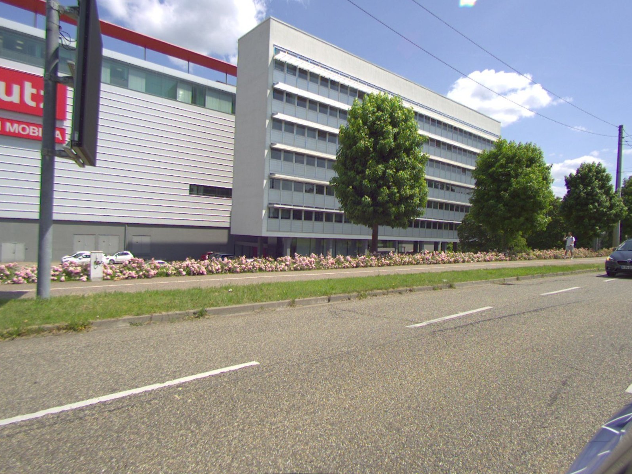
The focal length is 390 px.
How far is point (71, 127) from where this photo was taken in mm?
6364

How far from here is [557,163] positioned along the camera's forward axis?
84.3 feet

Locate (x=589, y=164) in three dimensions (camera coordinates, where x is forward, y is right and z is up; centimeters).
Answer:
(3330, 2254, 578)

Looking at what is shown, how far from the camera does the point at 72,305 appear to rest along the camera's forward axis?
684cm

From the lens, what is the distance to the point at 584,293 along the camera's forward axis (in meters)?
10.7

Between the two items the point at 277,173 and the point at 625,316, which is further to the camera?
the point at 277,173

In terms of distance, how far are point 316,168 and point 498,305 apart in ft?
141

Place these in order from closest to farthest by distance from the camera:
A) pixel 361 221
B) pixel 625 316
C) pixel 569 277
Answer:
1. pixel 625 316
2. pixel 569 277
3. pixel 361 221

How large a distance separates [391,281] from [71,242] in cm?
4827

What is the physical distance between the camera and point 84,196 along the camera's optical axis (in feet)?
157

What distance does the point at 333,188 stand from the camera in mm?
20192

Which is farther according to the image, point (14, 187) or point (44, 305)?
point (14, 187)

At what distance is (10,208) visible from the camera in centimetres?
4289

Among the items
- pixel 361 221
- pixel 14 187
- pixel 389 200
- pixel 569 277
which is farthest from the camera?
pixel 14 187

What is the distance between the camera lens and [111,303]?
7251 millimetres

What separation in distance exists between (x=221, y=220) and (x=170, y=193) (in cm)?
873

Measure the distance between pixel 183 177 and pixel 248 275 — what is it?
4755 centimetres

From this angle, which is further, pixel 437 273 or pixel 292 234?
pixel 292 234

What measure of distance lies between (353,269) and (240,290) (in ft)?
23.1

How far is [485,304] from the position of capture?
8.78 meters

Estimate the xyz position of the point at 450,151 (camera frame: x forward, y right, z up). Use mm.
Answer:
(70966, 23962, 14803)

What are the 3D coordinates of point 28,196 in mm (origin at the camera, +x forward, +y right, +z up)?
(43965, -33302, 4571)

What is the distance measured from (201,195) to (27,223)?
71.4ft
